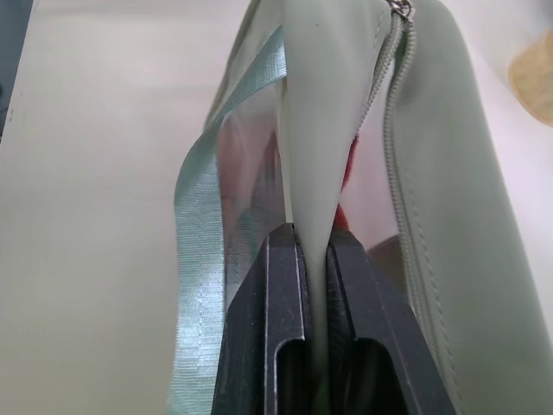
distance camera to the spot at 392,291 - 65 millimeters.
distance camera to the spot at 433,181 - 99 millimeters.
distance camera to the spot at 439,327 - 85 millimeters.
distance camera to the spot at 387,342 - 57 millimeters.
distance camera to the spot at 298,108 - 84 millimeters.
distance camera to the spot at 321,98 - 85 millimeters.
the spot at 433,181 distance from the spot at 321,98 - 43 millimeters.
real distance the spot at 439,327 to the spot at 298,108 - 65 millimeters.
